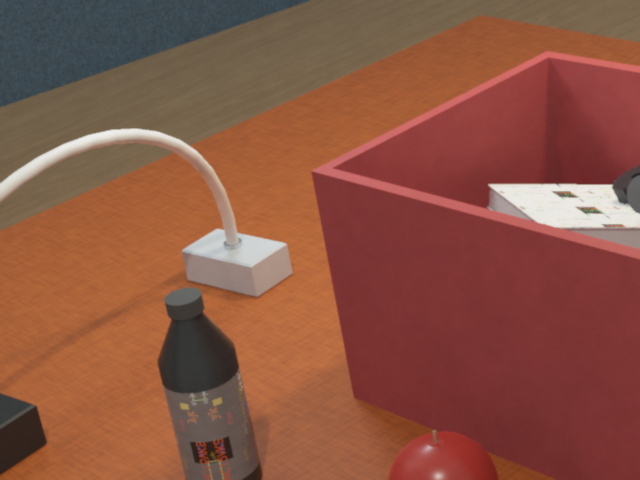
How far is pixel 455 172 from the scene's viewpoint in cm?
148.5

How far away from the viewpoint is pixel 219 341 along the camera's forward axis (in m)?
1.323

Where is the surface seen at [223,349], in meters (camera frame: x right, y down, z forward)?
(-0.077, 0.087, 1.323)

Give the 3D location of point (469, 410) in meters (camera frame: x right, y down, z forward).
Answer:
(0.122, 0.139, 1.356)

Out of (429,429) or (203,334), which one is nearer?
(203,334)

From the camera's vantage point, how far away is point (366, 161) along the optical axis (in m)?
1.409

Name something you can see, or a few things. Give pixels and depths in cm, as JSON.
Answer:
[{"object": "bottle", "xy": [206, 394], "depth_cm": 131.9}]

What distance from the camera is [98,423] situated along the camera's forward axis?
1.513 meters

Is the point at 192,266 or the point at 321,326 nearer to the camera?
the point at 321,326

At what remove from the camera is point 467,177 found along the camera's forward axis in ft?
4.913

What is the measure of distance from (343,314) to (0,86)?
141.93 inches

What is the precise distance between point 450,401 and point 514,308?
0.142 meters

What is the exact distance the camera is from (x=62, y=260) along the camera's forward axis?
73.21 inches

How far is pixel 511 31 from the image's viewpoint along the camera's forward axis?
90.92 inches

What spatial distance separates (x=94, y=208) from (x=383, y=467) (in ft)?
2.397

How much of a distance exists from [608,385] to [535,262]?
4.10 inches

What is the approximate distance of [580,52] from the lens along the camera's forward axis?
218.4cm

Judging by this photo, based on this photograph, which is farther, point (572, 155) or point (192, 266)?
point (192, 266)
